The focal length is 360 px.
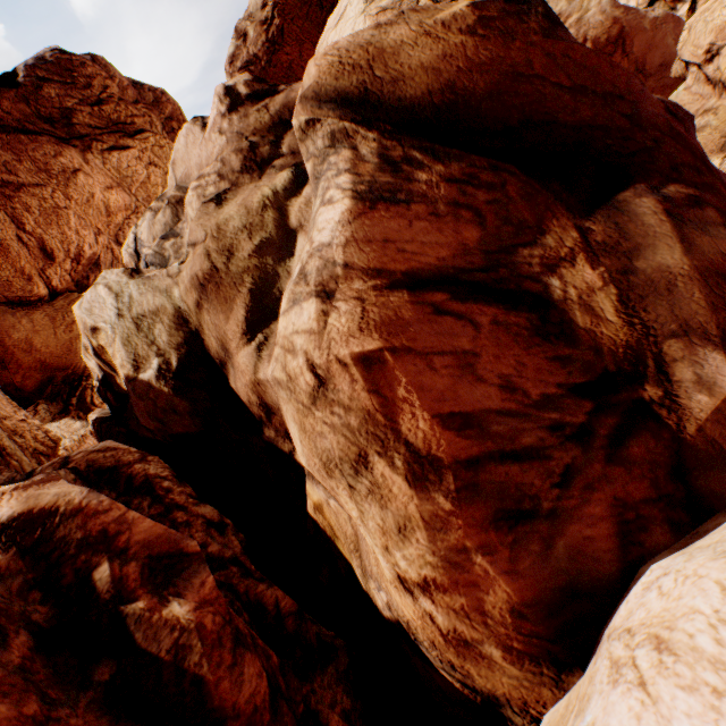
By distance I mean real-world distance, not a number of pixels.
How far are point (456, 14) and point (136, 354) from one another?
845 cm

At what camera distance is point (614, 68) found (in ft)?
19.1

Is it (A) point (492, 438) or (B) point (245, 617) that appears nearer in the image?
(A) point (492, 438)

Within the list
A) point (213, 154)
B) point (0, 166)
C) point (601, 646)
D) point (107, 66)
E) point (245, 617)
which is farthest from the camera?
point (107, 66)

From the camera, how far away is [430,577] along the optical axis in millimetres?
3742

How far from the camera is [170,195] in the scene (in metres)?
10.5

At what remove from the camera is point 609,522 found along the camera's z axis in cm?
407

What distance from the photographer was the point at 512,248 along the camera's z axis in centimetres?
533

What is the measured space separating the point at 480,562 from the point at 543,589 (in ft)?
2.57

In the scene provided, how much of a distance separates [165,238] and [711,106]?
26094 mm

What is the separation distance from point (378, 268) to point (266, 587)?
5245 mm

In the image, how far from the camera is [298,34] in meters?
43.7

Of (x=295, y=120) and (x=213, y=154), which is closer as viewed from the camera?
(x=295, y=120)

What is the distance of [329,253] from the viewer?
15.0 ft

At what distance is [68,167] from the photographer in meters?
21.7

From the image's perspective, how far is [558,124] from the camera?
5.53 metres

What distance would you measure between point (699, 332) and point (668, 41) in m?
32.7

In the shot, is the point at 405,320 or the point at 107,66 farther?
the point at 107,66

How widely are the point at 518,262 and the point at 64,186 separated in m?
27.0

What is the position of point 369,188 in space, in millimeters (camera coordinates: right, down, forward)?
(88, -2462, 5133)

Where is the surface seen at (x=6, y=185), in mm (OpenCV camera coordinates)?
(-19426, -9667, 19766)

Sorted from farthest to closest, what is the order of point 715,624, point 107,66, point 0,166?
point 107,66, point 0,166, point 715,624

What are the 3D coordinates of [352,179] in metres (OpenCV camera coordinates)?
(-0.15, -2.60, 5.16)
